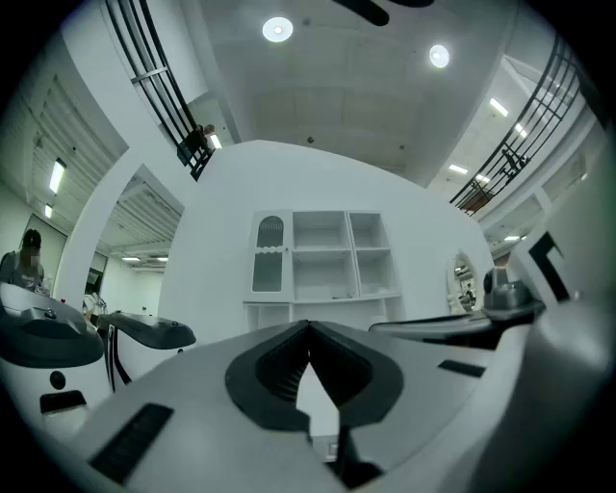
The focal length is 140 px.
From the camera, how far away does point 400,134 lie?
3324 mm

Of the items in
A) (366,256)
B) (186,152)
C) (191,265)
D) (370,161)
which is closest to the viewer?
(366,256)

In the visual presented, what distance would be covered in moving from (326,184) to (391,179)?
856 mm

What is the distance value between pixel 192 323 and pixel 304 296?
0.966 meters

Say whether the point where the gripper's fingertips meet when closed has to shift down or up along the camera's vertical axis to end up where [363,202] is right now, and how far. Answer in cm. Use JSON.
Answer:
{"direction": "up", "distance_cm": 52.6}

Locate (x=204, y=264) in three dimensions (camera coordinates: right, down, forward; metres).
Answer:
(-0.916, 0.138, 1.150)

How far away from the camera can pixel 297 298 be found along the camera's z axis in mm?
1006

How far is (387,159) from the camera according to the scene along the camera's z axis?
4.155m

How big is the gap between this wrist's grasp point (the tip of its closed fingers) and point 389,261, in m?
0.978

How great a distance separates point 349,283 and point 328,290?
0.175m

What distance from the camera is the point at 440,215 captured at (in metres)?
1.331

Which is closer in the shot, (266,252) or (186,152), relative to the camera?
(266,252)

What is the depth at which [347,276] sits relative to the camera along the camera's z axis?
97.6cm

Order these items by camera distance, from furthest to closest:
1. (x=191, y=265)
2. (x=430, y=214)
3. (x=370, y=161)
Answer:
1. (x=370, y=161)
2. (x=430, y=214)
3. (x=191, y=265)

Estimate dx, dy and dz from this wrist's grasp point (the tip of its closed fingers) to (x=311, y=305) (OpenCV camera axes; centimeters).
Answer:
(2.8, 35.2, 88.5)

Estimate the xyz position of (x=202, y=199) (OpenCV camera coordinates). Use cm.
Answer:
(-126.7, -60.2, 150.6)

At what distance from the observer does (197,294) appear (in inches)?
40.94

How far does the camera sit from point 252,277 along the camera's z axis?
826mm

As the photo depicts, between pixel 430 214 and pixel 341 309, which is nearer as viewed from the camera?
pixel 341 309

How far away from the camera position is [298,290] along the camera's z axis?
1.030 m

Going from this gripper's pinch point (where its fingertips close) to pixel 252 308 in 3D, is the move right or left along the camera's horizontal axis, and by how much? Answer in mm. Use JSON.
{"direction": "left", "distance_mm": 345}

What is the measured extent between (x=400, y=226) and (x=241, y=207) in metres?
1.611

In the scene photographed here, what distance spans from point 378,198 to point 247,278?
145.6 centimetres

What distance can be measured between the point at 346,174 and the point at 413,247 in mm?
1095

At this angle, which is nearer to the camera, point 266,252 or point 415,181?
point 266,252

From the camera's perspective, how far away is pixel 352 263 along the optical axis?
87.2 cm

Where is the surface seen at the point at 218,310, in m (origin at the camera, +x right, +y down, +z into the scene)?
(-0.680, 0.480, 0.983)
